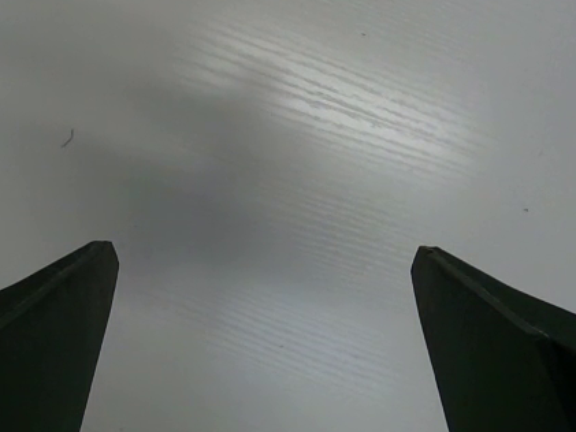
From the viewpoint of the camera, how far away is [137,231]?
0.944 ft

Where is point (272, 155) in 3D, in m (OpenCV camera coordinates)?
(-0.008, -0.032, 0.283)

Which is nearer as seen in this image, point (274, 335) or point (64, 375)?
point (64, 375)

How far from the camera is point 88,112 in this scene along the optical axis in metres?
0.27

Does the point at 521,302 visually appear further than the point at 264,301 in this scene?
No

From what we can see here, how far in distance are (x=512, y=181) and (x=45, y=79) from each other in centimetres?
25.2

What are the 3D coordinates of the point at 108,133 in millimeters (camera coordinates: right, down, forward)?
(-93, -43, 274)

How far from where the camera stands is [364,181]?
0.29m

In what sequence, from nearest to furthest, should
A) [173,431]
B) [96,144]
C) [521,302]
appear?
[521,302] → [96,144] → [173,431]

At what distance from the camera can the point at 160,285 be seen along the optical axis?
29.6 cm

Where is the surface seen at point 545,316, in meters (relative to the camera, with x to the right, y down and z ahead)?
(0.044, 0.017, 0.095)

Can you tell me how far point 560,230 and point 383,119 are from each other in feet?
0.39

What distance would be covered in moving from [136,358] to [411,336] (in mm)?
156

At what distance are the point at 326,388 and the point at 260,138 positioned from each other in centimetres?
14.9

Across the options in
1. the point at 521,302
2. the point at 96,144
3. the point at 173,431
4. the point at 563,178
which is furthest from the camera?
the point at 173,431

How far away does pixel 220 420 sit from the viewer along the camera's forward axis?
1.043ft

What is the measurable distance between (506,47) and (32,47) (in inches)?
9.59

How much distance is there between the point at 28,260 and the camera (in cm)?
28.7

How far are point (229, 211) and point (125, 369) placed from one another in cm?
11.0

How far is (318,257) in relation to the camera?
298mm

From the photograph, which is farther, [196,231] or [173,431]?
[173,431]

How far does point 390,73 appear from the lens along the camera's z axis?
0.28 meters

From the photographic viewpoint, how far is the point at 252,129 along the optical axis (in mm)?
279
